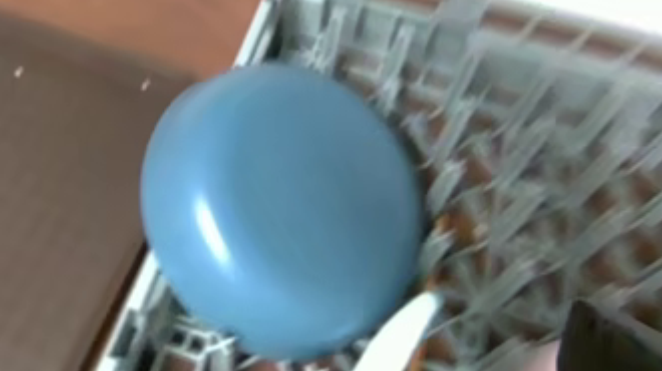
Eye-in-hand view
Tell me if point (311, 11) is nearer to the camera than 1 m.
Yes.

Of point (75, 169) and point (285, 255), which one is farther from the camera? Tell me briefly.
Point (75, 169) is deeper.

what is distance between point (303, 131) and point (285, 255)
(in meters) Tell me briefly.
Around 0.080 m.

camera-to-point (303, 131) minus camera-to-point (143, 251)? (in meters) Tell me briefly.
-0.071 m, approximately.

